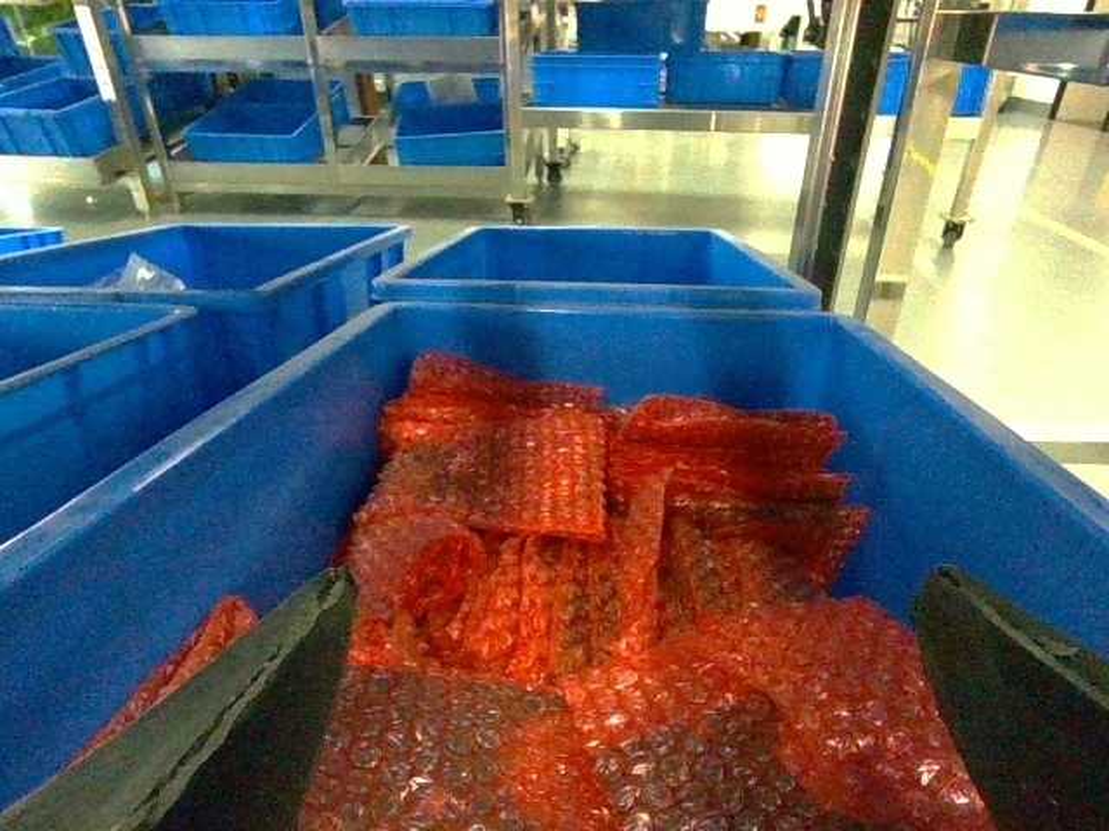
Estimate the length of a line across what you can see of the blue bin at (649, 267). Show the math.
True size ≈ 34.6 cm
Edges: (406, 264), (784, 269)
Size in the image = √((784 − 406)² + (269 − 264)²) = 378 px
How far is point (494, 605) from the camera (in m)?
0.302
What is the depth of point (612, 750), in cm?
22.6
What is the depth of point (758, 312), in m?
0.516
